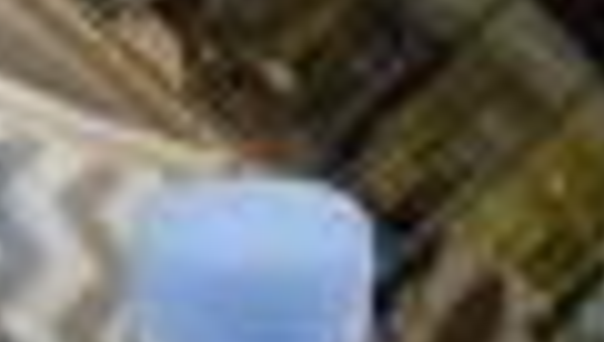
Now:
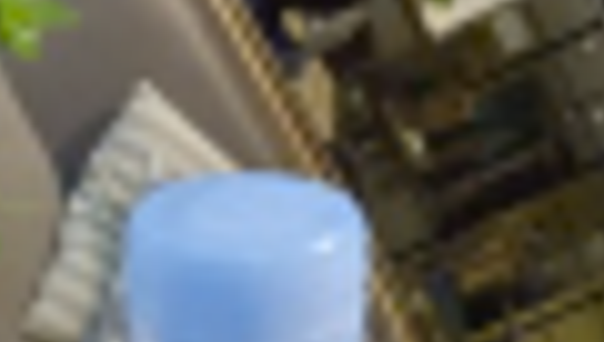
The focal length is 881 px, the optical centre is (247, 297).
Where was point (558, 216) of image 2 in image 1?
[446, 102]
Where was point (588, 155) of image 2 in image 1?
[454, 34]
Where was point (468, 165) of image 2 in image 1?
[346, 88]
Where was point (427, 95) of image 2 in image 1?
[279, 29]
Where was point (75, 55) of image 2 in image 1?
out of view
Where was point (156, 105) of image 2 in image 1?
out of view
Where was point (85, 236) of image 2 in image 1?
out of view
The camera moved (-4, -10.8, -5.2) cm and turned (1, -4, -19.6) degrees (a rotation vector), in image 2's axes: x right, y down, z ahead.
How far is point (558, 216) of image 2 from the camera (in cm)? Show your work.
Match in image 1: (446, 102)
Lens distortion: too large to triangulate
Depth ≈ 607.1 cm
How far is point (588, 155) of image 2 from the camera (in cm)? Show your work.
Match in image 1: (454, 34)
Lens distortion: too large to triangulate
Depth ≈ 592.2 cm
